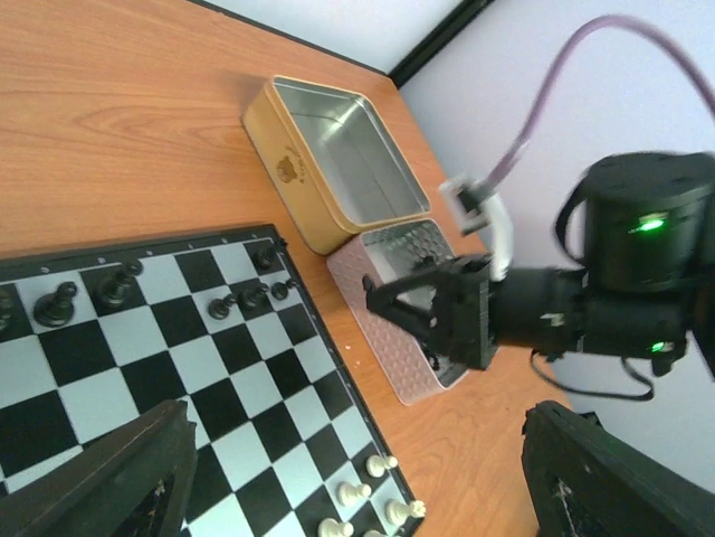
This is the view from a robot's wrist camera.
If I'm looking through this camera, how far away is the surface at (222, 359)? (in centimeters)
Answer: 29.8 centimeters
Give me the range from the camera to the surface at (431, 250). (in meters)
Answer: 0.562 meters
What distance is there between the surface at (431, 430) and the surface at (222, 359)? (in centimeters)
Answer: 24.1 centimeters
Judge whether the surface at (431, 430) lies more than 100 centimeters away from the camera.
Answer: nope
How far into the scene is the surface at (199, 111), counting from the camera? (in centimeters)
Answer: 42.3 centimeters
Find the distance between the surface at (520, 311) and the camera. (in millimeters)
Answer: 283 millimeters
